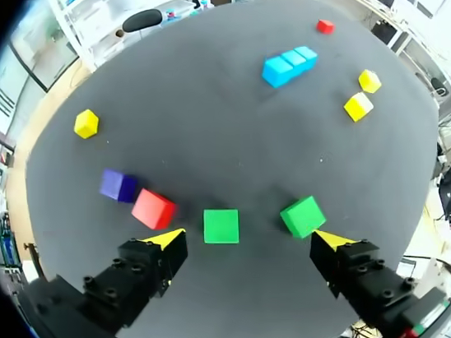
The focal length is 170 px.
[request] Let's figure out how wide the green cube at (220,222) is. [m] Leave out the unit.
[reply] 0.029
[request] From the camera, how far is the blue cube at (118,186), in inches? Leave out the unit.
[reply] 5.6
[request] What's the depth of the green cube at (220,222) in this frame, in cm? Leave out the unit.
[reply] 14.3
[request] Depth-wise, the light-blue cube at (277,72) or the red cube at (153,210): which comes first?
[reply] red cube
